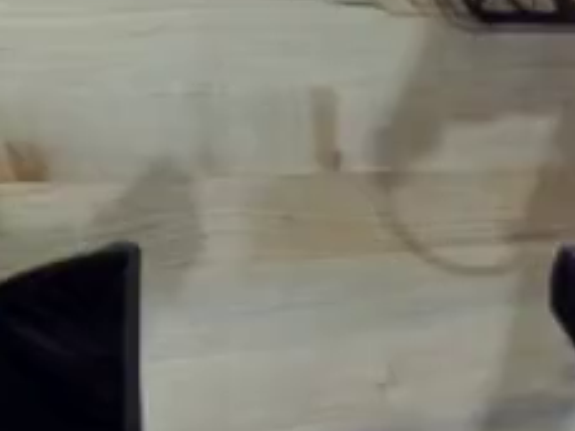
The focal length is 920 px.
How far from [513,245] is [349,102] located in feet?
0.477

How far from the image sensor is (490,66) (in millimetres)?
563

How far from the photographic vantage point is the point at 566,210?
0.600 m

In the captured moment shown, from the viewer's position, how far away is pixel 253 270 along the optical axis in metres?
0.482

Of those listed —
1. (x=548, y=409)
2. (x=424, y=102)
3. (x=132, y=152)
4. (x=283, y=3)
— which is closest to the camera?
(x=132, y=152)

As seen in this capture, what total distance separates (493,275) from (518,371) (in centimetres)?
6.3

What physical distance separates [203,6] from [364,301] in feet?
0.605

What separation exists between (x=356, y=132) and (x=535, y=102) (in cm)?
13.1

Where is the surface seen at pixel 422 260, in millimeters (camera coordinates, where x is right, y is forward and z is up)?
(75, 542, -26)

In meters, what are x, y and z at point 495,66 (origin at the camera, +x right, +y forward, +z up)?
(0.119, 0.564, 0.087)

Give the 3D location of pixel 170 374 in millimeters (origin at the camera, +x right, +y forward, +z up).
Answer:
(-59, 459, -80)

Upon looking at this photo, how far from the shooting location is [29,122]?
16.31 inches

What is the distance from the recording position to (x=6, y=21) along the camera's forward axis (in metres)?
0.407

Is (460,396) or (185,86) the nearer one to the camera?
(185,86)

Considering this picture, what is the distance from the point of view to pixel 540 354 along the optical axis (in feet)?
1.950

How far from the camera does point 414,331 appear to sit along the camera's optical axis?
21.32 inches

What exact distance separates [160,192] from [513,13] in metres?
0.245

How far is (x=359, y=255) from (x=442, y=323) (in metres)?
0.072

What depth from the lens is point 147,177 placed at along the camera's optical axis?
1.469 feet

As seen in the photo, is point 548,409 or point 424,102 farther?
point 548,409

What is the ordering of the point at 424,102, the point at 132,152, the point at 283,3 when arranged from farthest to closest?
the point at 424,102
the point at 283,3
the point at 132,152

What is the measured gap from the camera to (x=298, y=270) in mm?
498
